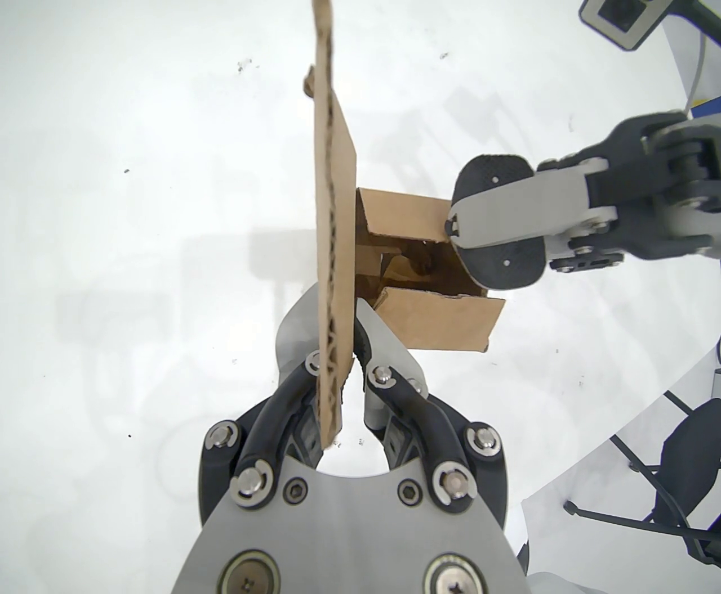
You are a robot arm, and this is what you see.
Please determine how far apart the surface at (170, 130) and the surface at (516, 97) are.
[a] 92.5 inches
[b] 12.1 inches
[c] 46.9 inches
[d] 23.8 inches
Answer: [b]
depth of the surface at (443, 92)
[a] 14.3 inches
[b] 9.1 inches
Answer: [b]
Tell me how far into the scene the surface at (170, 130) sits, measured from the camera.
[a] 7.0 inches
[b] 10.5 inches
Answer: [a]
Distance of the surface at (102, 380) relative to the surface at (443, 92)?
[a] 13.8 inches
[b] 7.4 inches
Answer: [a]
